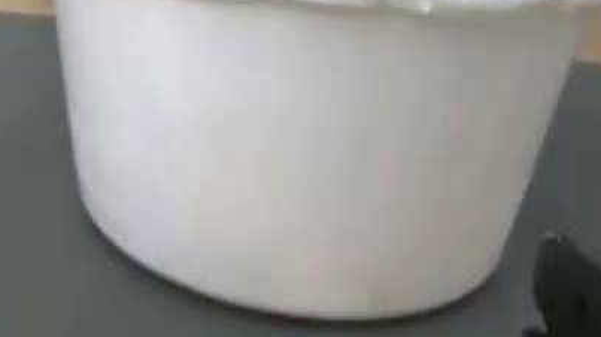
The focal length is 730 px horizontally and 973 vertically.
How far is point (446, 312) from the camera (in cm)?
28.7
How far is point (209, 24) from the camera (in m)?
0.220
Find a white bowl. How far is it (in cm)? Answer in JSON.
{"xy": [316, 84], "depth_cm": 22.5}
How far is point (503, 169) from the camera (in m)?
0.257
